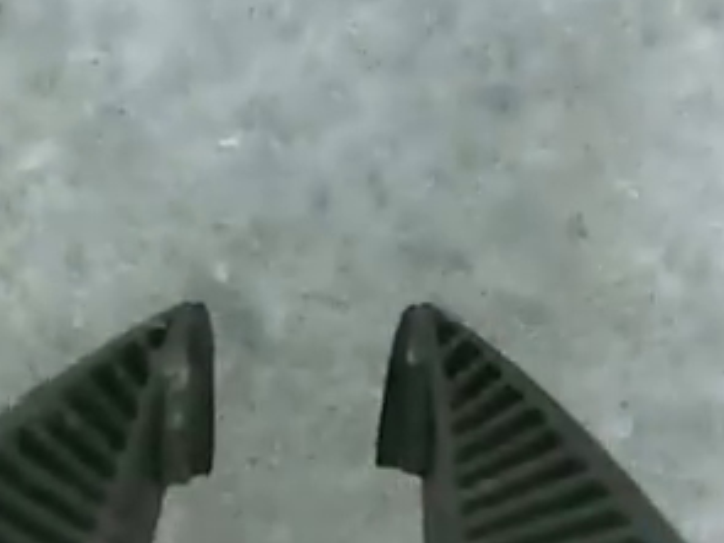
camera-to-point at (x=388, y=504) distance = 15 cm
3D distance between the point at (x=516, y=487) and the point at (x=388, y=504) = 5 cm
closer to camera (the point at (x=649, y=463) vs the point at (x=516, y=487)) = the point at (x=516, y=487)
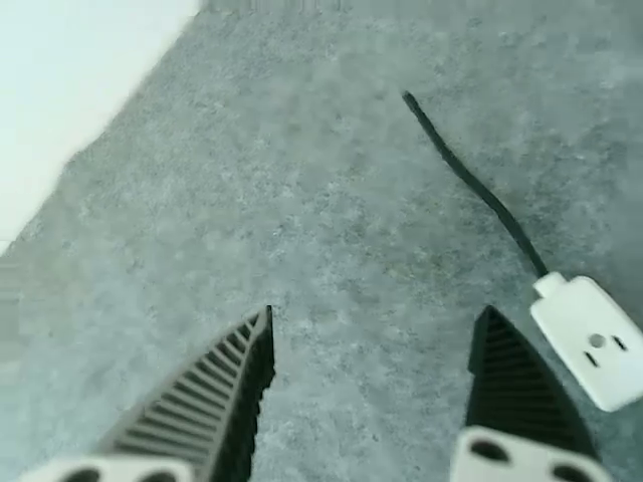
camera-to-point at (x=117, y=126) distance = 42 cm
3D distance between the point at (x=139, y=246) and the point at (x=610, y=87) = 33 cm
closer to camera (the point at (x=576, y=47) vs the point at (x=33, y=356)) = the point at (x=576, y=47)
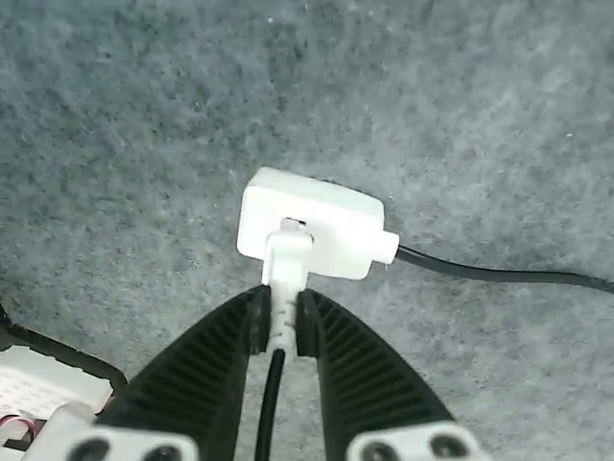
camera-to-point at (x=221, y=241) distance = 18 cm
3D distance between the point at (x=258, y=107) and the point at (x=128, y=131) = 5 cm
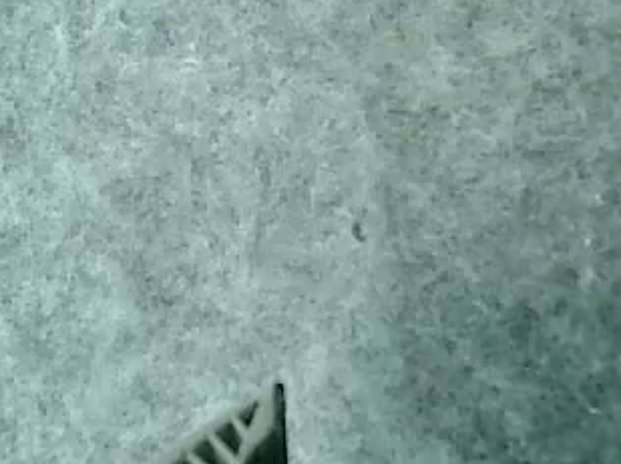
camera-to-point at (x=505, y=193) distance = 15 cm
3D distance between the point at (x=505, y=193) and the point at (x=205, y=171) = 6 cm
